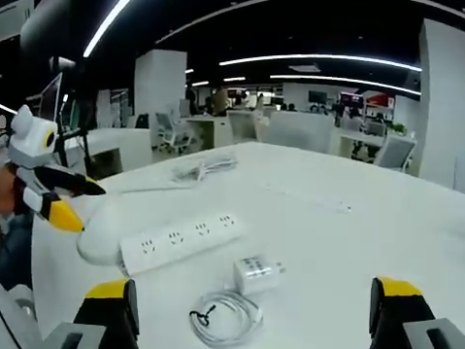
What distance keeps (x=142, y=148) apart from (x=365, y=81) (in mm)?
4850

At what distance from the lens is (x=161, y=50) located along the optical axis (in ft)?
12.65

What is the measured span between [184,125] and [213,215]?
133.16 inches

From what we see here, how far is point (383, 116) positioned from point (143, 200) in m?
5.04

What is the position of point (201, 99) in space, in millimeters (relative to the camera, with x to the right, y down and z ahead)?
(-822, -1929, 5025)

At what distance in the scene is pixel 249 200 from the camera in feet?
1.56

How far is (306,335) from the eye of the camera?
15.4 cm

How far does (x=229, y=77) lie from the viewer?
5152 mm

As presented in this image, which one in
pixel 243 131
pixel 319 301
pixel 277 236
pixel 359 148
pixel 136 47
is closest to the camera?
pixel 319 301

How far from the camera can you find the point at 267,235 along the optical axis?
0.34m

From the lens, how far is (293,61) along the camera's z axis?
4.32m

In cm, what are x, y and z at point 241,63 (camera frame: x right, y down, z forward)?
(16.2, -292.4, 485.8)

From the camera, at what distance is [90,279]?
222mm

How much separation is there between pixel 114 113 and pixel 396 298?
5602 millimetres

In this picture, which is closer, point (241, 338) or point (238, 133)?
point (241, 338)

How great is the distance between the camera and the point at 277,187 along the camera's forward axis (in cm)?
55.4

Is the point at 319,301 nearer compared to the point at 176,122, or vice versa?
the point at 319,301

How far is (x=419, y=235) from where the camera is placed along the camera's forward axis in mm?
287

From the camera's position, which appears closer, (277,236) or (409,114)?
(277,236)

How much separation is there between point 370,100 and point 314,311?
5.25 meters

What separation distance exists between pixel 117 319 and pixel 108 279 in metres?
0.23

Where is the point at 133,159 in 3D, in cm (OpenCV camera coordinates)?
(-109.3, -17.9, 208.2)

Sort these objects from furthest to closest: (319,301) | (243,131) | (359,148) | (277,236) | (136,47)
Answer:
(136,47) → (359,148) → (243,131) → (277,236) → (319,301)
